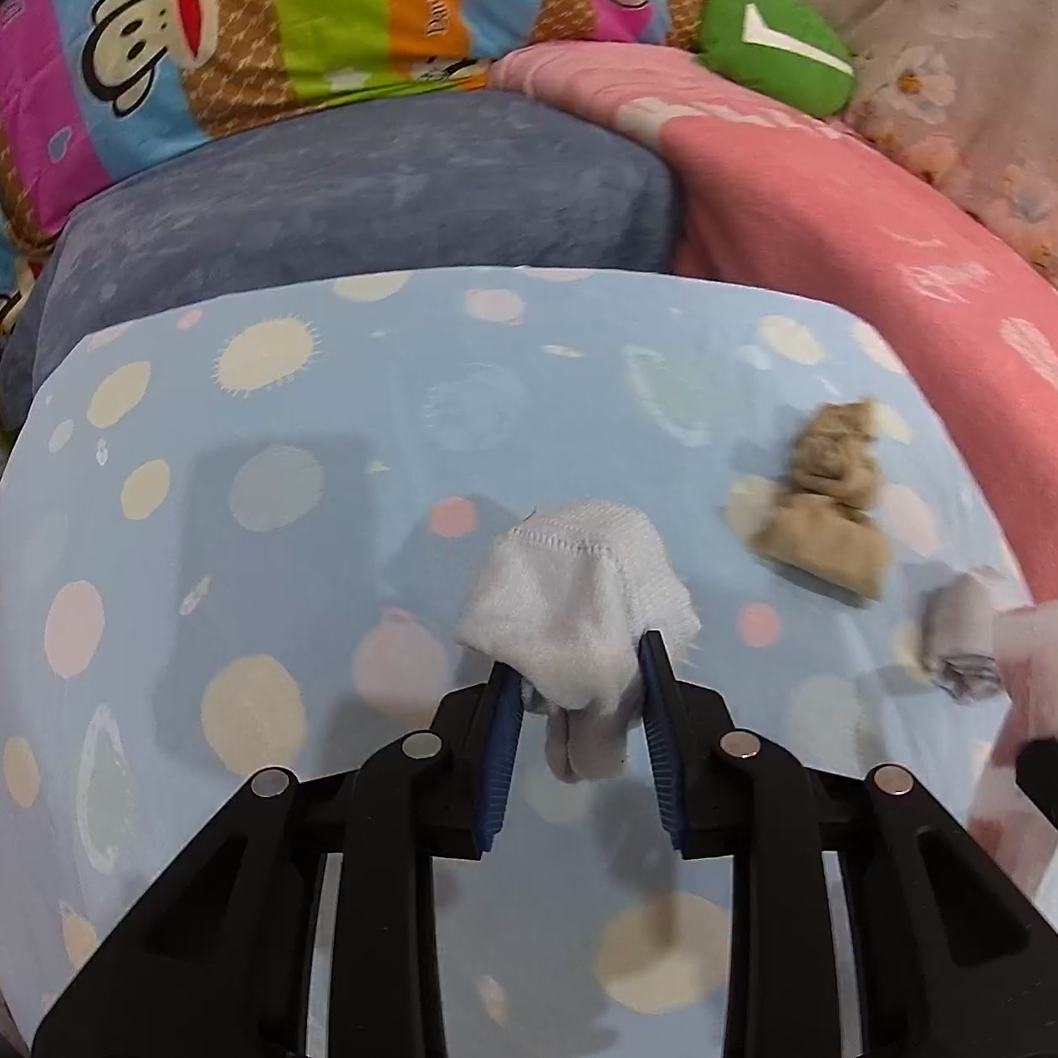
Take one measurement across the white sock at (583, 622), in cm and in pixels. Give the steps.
Real size ≈ 5.1 cm
Edge pixels: (516, 526), (639, 700)
Size in the image = √((639 - 516)² + (700 - 526)²) = 213 px
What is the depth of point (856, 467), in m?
0.194
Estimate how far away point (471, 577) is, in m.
0.195
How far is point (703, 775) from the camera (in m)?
0.073
